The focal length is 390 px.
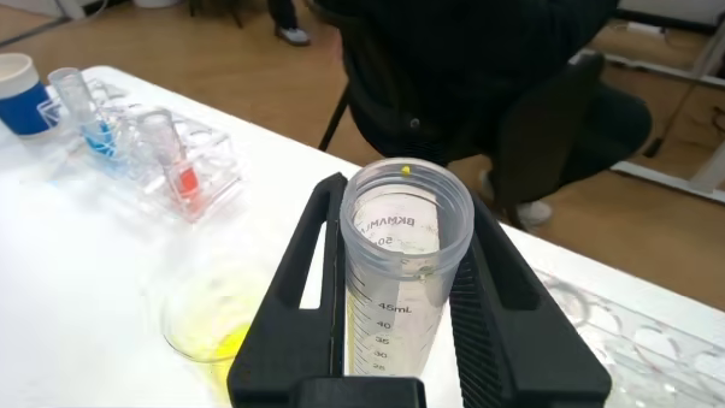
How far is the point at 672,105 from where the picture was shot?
6.054 ft

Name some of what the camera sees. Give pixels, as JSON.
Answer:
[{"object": "emptied clear tube", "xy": [402, 277]}]

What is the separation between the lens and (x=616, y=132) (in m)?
0.90

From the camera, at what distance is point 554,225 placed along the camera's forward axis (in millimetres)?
1346

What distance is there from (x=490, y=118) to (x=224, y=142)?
1.725 ft

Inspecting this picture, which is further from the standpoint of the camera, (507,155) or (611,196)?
(611,196)

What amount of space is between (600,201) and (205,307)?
1.47 m

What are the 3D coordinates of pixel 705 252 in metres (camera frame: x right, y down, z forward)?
(1.116, 0.157, 1.255)

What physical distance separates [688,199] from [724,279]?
1.163 ft

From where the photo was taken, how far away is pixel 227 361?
326 mm

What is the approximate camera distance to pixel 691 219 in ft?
4.43

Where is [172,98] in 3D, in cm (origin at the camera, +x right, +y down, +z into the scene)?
(-29.4, -16.4, 60.6)

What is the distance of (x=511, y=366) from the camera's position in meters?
0.09

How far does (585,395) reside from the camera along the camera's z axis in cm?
8.5

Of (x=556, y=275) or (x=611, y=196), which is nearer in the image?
(x=556, y=275)

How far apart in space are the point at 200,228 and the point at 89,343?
0.14 meters

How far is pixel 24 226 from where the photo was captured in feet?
1.42

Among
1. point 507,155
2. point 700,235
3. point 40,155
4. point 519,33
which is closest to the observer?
point 40,155
